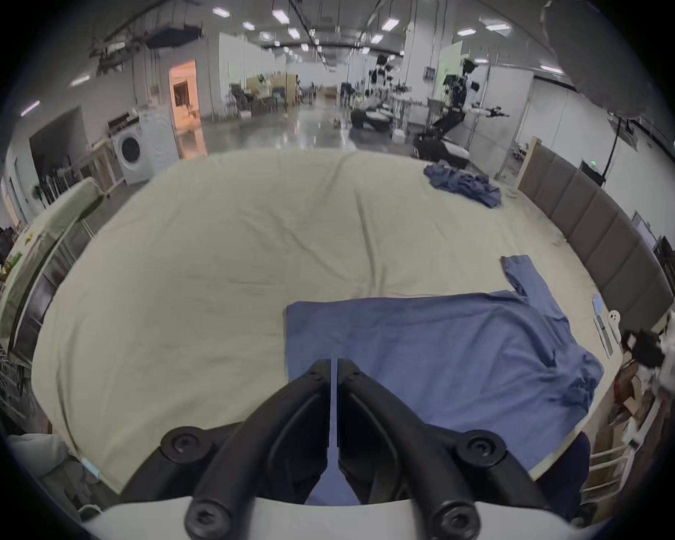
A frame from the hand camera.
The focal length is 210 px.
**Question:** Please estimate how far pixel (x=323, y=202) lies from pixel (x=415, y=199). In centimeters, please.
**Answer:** 27.0 cm

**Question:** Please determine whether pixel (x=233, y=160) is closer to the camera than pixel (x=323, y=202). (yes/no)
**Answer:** No

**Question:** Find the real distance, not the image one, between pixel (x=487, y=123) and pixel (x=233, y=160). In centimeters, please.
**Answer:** 347.1 cm

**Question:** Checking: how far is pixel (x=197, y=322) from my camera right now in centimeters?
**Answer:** 25.1 cm

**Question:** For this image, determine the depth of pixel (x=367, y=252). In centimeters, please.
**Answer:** 37.7 cm

